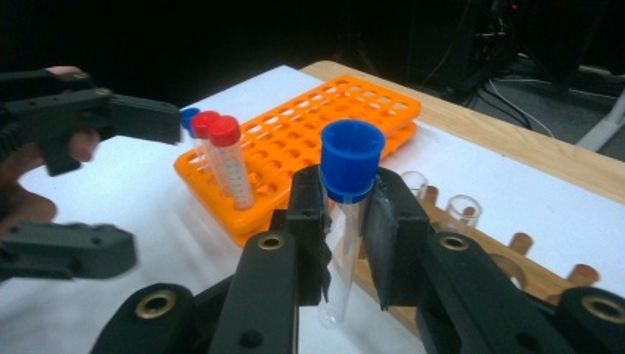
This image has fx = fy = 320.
From this vantage point, how far off is the blue-capped tube at (344, 214)?
[A] 5.2 cm
[B] 8.2 cm
[C] 2.1 cm
[D] 3.3 cm
[B] 8.2 cm

Which is nearest the camera out of pixel (243, 310) and pixel (526, 55)?
[A] pixel (526, 55)
[B] pixel (243, 310)
[B] pixel (243, 310)

What is the true 3D distance from pixel (261, 220) to the blue-capped tube at (344, 214)?
[A] 12.1 cm
[B] 27.4 cm
[C] 18.2 cm
[D] 8.0 cm
[C] 18.2 cm

farther from camera: pixel (261, 220) or pixel (126, 21)?
[A] pixel (126, 21)
[B] pixel (261, 220)
[A] pixel (126, 21)

Checking: how far is pixel (395, 16) from my camera right now?
[A] 142.4 cm
[B] 85.5 cm
[A] 142.4 cm

Is pixel (72, 217) nearer than 44 cm to the camera or not?
[A] Yes
[B] No
[A] Yes

Along the viewing direction, how far away is pixel (92, 191)?
[A] 139.2 cm
[B] 18.9 cm
[C] 71.5 cm
[D] 36.7 cm
[D] 36.7 cm

